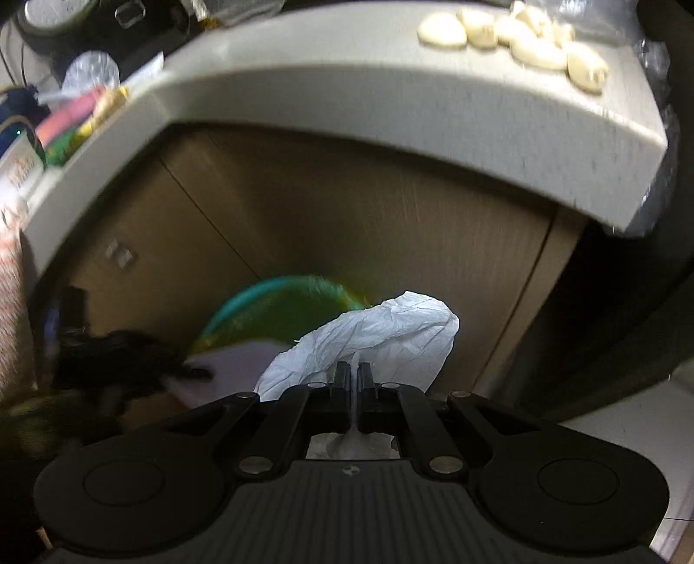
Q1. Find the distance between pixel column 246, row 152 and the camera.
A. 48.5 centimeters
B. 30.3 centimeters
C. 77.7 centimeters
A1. B

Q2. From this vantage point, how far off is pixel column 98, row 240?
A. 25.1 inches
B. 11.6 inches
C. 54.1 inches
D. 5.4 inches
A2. B

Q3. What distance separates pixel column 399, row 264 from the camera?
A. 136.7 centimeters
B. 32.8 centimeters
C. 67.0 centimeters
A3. B

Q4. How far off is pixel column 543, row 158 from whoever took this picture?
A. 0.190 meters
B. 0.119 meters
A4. B

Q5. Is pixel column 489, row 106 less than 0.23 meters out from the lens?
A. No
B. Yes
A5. B

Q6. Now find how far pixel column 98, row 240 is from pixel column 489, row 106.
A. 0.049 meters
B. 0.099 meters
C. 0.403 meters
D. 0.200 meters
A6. C

